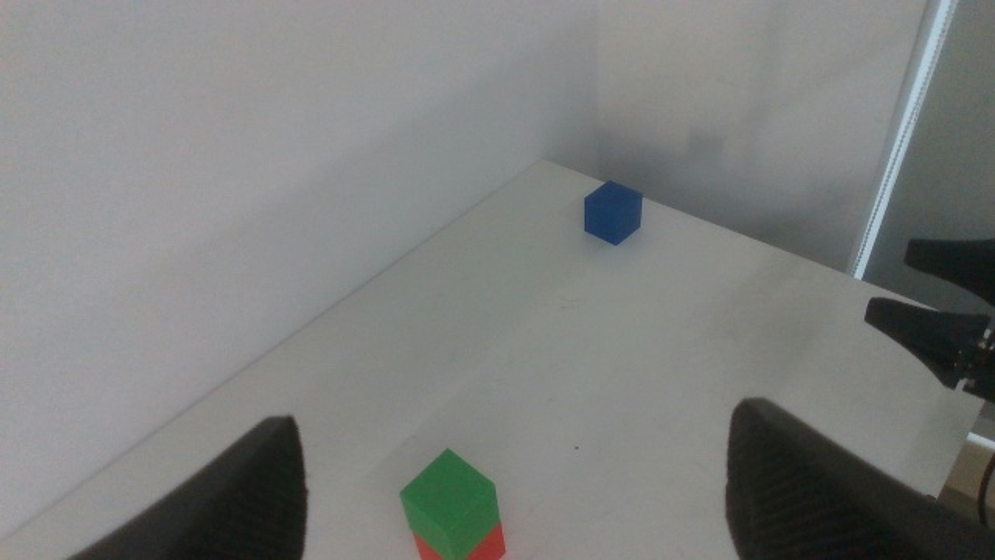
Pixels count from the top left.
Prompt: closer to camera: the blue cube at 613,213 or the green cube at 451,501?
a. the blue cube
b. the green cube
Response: b. the green cube

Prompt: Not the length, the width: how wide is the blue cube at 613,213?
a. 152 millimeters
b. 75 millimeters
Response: b. 75 millimeters

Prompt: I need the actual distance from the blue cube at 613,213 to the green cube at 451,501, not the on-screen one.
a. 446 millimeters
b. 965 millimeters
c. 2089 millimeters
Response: a. 446 millimeters

